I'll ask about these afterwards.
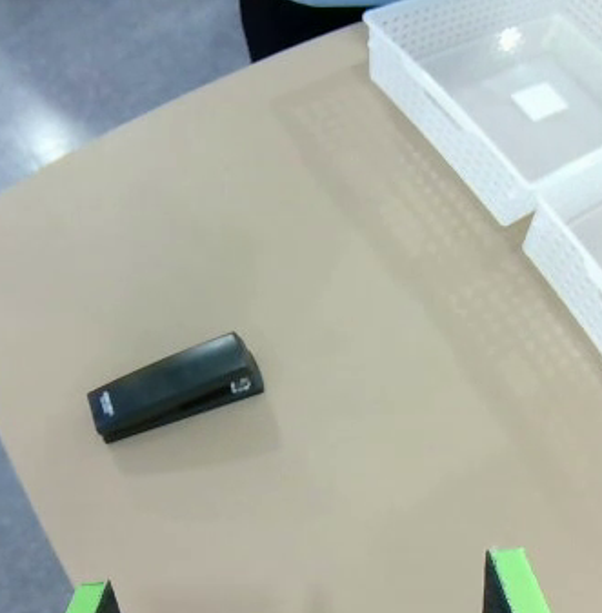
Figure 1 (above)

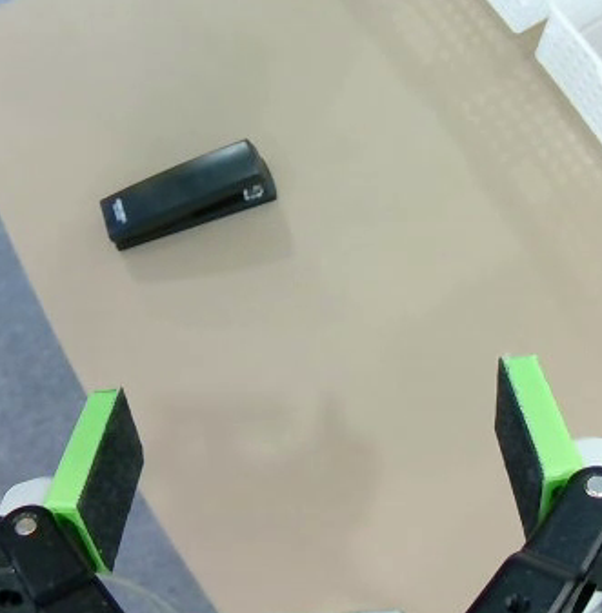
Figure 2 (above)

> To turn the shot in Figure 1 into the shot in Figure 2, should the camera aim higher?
no
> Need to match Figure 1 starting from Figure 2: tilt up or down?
up
